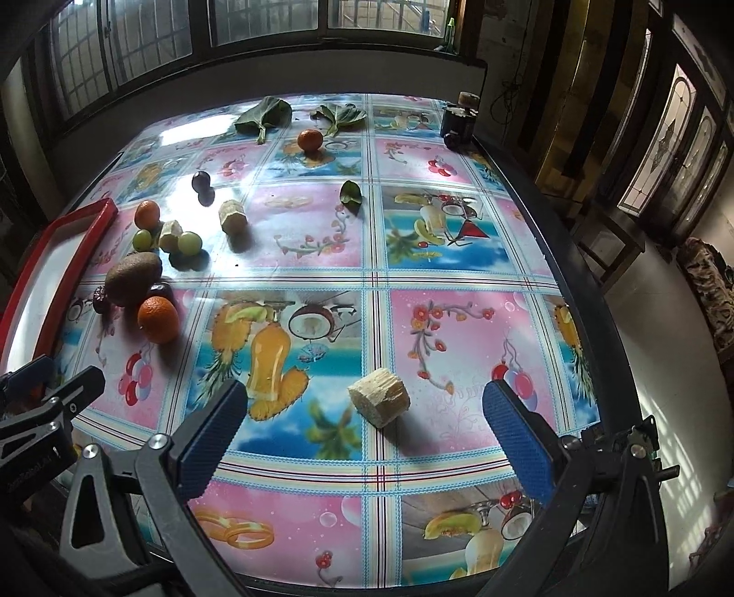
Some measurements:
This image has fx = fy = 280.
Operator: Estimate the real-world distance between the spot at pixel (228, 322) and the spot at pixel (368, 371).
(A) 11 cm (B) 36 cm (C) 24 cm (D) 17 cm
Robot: (A)
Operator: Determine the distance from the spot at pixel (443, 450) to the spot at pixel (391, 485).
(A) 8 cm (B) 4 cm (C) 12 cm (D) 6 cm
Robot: (B)
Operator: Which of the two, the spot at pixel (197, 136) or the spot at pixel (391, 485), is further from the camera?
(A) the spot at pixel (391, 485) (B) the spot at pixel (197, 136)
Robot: (B)
